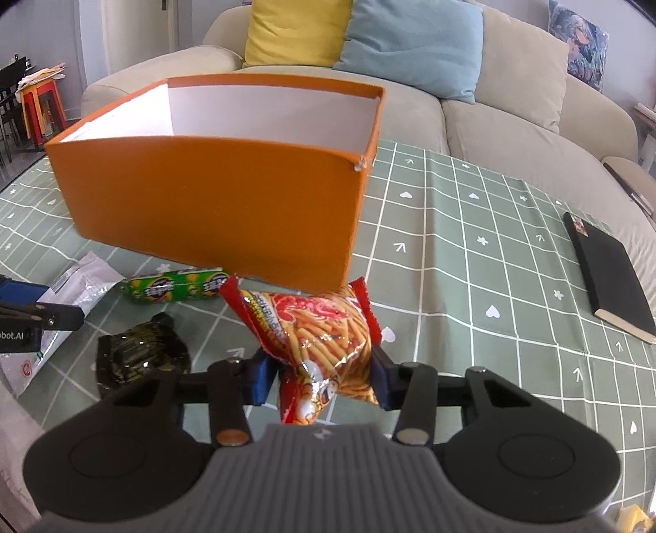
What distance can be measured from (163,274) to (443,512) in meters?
0.225

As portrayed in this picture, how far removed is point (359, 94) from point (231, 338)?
11.27 inches

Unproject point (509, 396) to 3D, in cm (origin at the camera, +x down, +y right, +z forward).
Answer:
(3.3, 5.1, 6.9)

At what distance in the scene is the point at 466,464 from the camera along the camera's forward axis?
0.046 m

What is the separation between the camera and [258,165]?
0.162m

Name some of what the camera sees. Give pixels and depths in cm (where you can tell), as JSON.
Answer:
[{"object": "black notebook", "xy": [611, 271]}, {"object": "green checked tablecloth", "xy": [472, 246], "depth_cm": 29.4}, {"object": "box", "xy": [213, 197], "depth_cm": 18.5}, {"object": "beige sofa", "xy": [513, 119], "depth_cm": 68.4}]

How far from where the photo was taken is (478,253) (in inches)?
11.32

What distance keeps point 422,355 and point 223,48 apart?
1.309 m

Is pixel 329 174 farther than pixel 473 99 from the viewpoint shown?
No

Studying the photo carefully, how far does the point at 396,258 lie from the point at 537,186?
0.390 metres

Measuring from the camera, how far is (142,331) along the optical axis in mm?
170

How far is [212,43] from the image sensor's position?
946 mm

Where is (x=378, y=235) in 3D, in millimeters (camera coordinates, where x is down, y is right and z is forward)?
(-40, 53, 293)

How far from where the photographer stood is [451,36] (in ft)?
2.122

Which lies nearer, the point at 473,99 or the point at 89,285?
the point at 89,285

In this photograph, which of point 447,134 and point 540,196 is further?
point 447,134

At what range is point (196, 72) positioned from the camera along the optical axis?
76.6 centimetres

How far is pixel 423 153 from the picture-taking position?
43.9 cm
